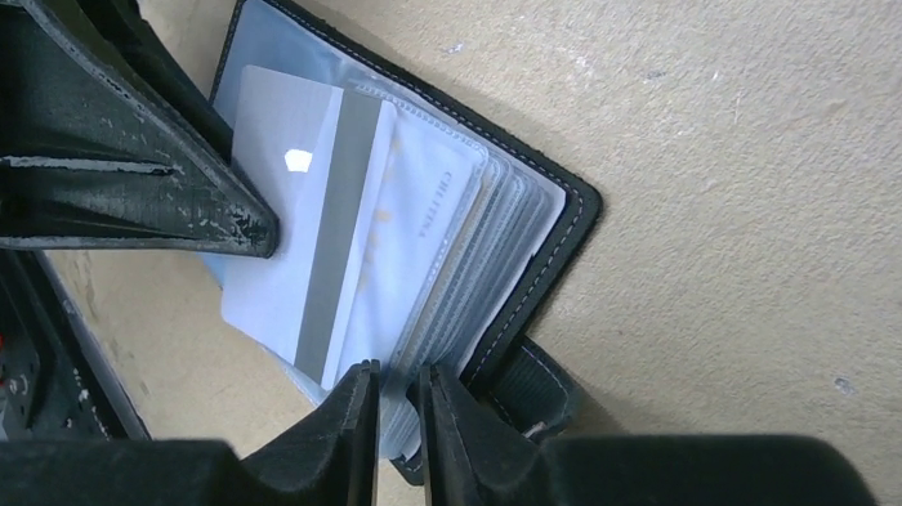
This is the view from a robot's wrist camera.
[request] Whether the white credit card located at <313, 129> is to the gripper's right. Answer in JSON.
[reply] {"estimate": false}
